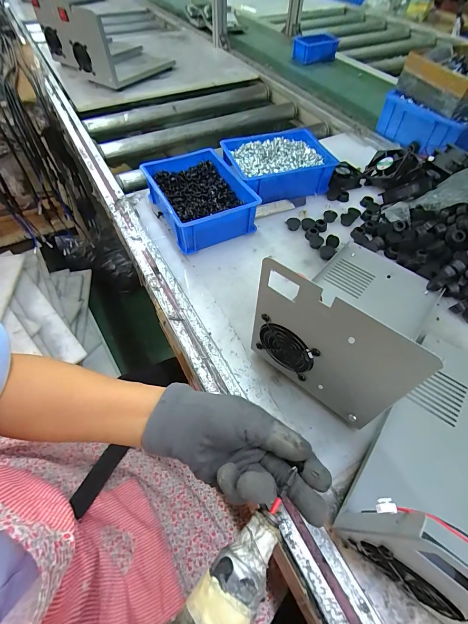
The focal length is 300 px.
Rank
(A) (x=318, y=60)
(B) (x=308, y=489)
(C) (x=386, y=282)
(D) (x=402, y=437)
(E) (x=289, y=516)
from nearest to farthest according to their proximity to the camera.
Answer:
(B) (x=308, y=489), (E) (x=289, y=516), (D) (x=402, y=437), (C) (x=386, y=282), (A) (x=318, y=60)

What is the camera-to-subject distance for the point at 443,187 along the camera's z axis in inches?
20.03

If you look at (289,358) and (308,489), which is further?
(289,358)

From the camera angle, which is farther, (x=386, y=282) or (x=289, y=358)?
(x=386, y=282)

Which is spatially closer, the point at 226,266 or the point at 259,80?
the point at 226,266

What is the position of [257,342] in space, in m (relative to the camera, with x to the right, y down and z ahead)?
(0.029, 0.037, 0.362)

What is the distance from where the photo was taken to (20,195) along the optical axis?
1093 millimetres

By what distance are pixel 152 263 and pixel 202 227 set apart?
0.10m

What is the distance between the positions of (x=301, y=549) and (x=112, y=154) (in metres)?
0.86

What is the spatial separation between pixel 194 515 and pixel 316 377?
9.53 inches

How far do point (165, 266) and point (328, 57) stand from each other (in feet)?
3.64

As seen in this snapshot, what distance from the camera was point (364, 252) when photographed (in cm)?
49.4

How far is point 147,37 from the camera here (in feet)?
4.03

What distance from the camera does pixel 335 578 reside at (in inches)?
10.47

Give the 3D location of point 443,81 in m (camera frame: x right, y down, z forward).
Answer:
(0.431, -0.474, 0.618)

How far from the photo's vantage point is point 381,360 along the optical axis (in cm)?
24.0

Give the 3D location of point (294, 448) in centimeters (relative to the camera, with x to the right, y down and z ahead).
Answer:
(4.9, 11.2, 24.6)

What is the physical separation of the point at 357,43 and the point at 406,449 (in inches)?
65.51

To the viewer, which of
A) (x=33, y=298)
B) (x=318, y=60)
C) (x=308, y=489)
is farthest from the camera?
(x=318, y=60)

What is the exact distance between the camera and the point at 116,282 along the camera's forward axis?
1331 mm

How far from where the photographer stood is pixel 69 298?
1.07 m

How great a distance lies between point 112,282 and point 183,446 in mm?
1208

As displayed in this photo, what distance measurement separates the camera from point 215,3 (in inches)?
45.30
